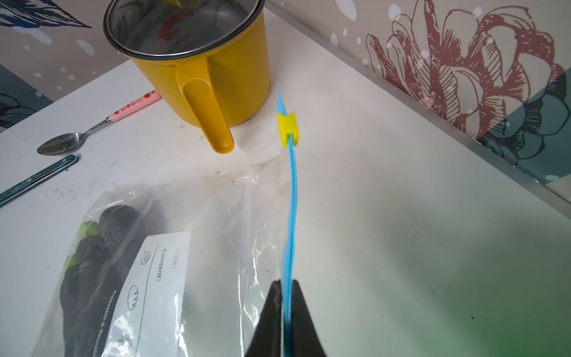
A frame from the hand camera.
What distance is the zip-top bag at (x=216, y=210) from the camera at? Roughly 25 cm.
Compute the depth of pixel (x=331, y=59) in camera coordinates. Roughly 34 cm.
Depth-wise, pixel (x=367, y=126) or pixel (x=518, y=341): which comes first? Pixel (x=518, y=341).
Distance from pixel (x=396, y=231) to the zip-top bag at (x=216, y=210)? Roughly 21 cm.
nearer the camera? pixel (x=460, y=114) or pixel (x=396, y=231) Pixel (x=396, y=231).
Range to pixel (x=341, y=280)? Roughly 21 cm.
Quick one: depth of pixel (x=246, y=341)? Roughly 20 cm.
